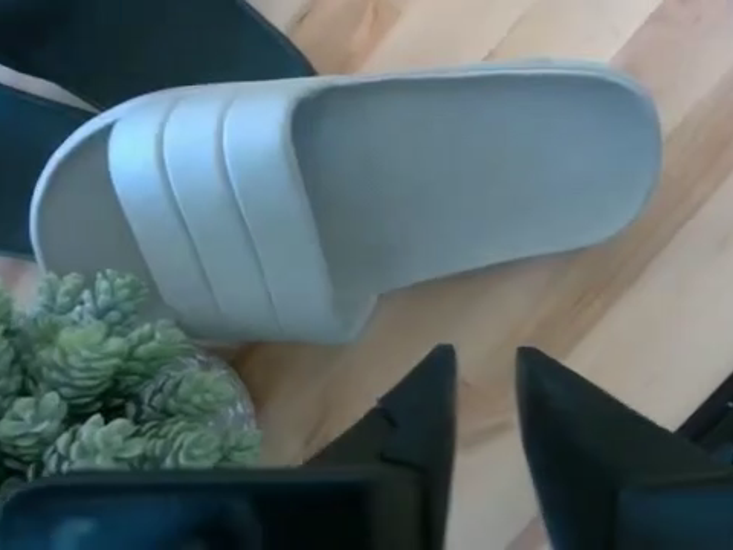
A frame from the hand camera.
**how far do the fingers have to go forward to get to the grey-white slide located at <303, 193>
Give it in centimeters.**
Estimated 6.6 cm.

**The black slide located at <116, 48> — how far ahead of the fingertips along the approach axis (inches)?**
5.6 in in the pointing direction.

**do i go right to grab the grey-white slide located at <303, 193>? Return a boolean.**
False

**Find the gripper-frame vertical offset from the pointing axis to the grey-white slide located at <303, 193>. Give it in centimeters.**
Move 2.6 cm up.

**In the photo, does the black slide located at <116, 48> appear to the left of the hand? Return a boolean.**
True

